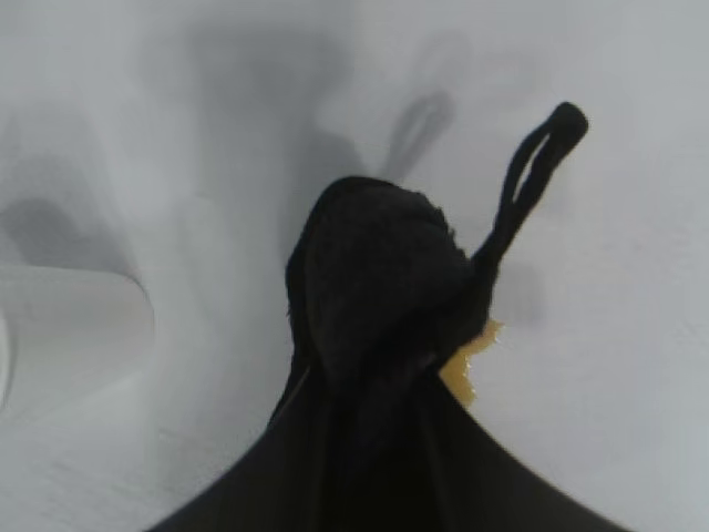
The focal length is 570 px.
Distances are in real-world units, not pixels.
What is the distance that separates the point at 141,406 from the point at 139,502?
0.04 m

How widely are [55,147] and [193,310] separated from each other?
107 mm

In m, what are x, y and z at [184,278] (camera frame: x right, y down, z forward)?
(-0.077, 0.011, 0.253)

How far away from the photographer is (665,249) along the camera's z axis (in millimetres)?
194

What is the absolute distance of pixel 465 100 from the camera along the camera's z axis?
218mm

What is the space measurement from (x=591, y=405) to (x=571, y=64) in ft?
0.40

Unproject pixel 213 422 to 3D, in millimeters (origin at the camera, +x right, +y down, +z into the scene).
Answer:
(-62, 72, 245)

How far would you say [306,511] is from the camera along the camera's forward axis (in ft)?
0.22

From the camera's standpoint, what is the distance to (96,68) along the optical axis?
26.9 centimetres

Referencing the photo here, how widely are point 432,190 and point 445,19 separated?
0.218 ft

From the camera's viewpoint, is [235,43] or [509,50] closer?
[509,50]

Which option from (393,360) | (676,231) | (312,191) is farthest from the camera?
(312,191)

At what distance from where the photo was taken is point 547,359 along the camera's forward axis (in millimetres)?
204

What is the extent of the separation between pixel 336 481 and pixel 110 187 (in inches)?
8.17

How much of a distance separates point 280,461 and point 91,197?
8.89 inches

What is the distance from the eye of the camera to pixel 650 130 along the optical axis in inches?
7.77

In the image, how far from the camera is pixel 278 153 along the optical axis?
0.24 m

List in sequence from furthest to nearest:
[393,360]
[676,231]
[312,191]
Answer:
[312,191]
[676,231]
[393,360]

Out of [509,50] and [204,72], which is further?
[204,72]

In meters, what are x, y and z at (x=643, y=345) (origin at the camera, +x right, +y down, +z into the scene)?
(0.097, 0.031, 0.194)

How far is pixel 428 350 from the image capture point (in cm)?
10.7

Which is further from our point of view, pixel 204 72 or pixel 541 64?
pixel 204 72

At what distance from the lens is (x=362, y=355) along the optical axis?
0.10m
